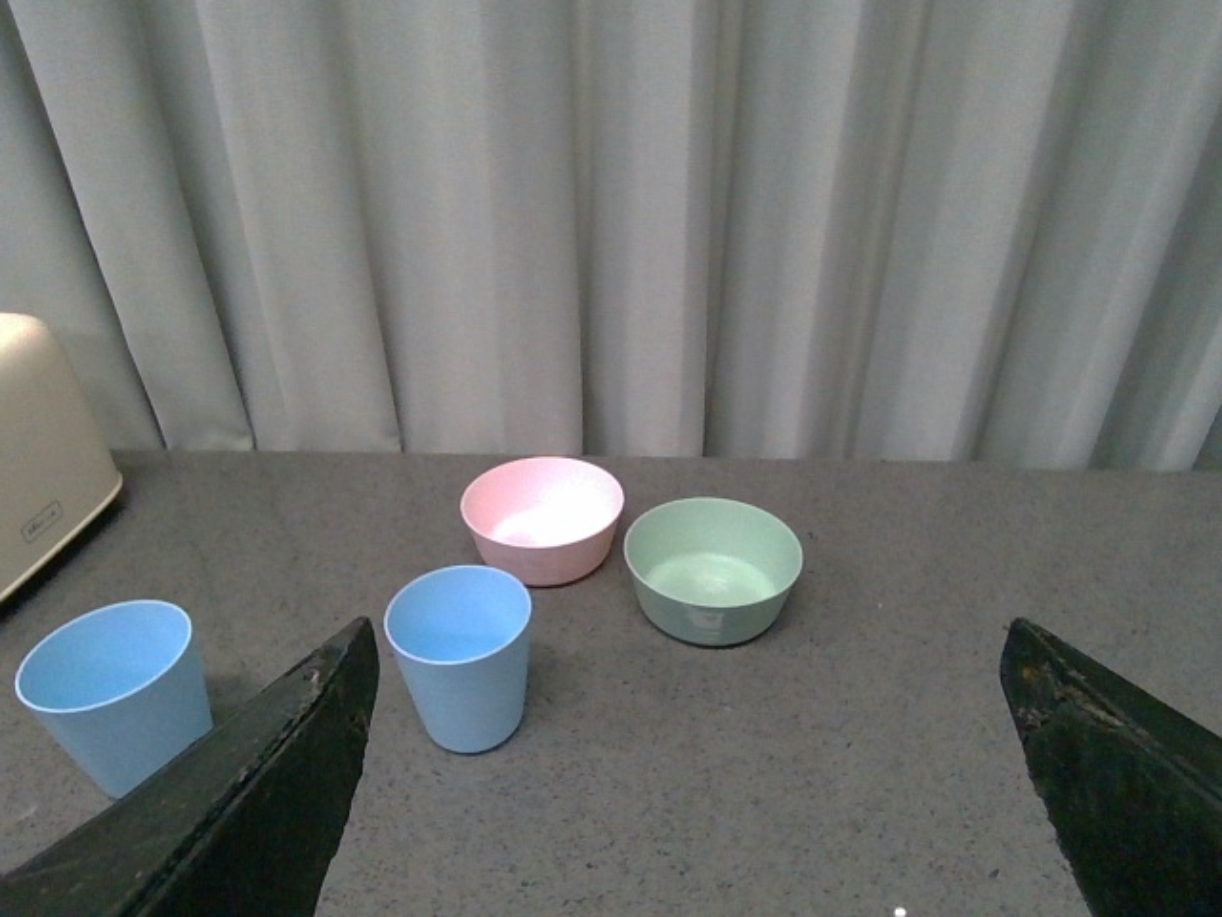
Someone wants to drag the toaster to the pink bowl at x=541, y=516. Do they drag it right or left in the picture?
Options: left | right
Answer: right
To reach the green bowl at x=715, y=564, does the toaster need to go left or right, judging by the image?
Options: left | right
Answer: right
Is the green bowl at x=715, y=564 skinnier than 76 mm?
Options: Yes | No
Answer: No
